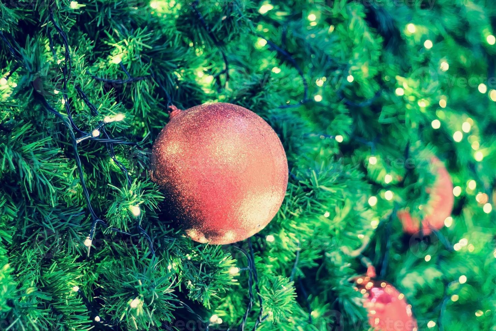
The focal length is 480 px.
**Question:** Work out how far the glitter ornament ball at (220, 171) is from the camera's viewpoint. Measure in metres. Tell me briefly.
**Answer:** 0.334 m or so.

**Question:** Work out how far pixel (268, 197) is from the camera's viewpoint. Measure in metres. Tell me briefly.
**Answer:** Maybe 0.349 m.

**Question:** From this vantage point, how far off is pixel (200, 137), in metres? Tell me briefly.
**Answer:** About 0.338 m from the camera.

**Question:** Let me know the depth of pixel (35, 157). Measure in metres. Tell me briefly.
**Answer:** The depth is 0.309 m.

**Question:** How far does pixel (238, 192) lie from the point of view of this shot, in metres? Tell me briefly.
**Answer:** Approximately 0.337 m.

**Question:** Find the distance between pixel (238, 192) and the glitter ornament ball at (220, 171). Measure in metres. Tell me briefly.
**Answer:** It comes to 0.020 m.

